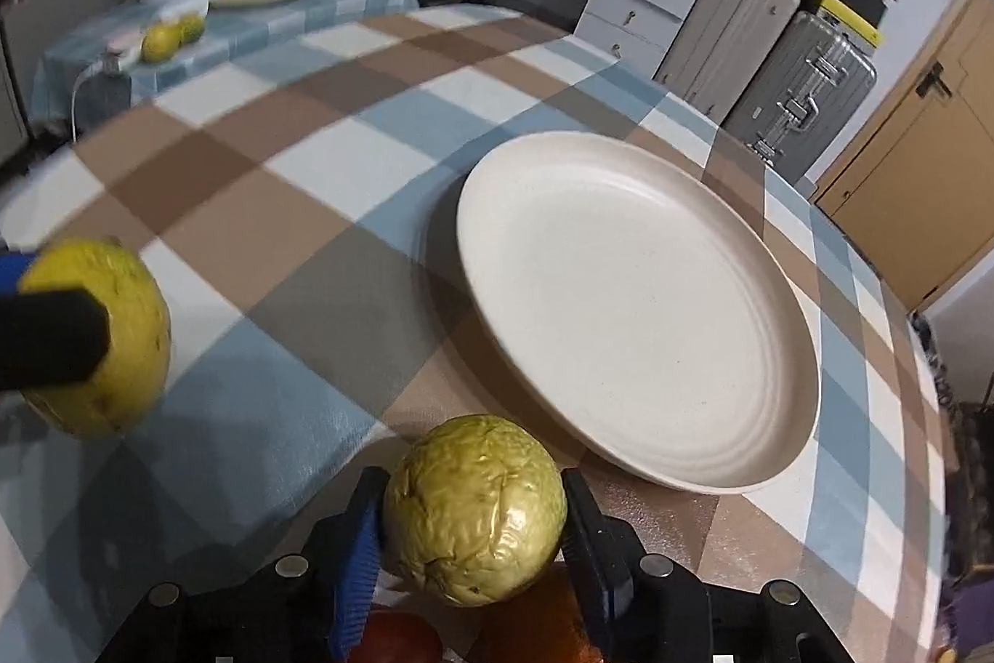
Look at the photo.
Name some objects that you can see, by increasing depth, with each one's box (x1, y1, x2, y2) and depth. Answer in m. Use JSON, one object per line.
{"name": "white round plate", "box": [457, 132, 820, 494], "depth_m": 0.200}
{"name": "white drawer cabinet", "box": [575, 12, 666, 79], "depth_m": 1.290}

